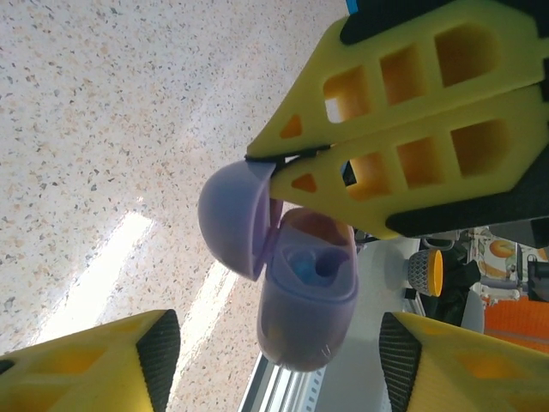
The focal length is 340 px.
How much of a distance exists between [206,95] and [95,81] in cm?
9.2

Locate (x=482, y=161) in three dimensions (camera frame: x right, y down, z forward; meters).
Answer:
(0.044, -0.009, 0.070)

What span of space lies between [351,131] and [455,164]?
0.023 meters

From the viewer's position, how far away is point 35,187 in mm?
171

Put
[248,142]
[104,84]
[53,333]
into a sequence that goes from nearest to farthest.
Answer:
[53,333] < [104,84] < [248,142]

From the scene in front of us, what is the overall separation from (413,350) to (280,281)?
0.035m

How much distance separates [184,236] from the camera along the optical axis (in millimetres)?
253

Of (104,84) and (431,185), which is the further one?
(104,84)

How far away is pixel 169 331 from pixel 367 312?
580 millimetres

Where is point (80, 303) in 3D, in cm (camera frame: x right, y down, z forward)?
(-11.2, 5.6, 19.0)

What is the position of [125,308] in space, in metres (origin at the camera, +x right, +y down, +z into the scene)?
(-0.096, 0.066, 0.213)

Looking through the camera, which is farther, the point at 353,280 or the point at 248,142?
the point at 248,142

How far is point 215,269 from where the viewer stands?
0.923 ft

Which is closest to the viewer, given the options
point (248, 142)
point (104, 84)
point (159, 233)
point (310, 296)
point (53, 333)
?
point (310, 296)

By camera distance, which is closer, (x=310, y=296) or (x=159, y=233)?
(x=310, y=296)

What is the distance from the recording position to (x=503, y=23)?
61 mm

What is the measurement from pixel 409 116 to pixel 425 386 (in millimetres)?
56

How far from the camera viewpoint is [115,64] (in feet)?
0.676

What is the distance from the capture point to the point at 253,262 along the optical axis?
0.233 feet

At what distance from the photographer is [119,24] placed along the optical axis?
208 mm

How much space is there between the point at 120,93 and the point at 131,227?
0.085 meters

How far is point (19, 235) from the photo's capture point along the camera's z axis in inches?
6.51

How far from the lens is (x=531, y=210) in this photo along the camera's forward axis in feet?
0.217
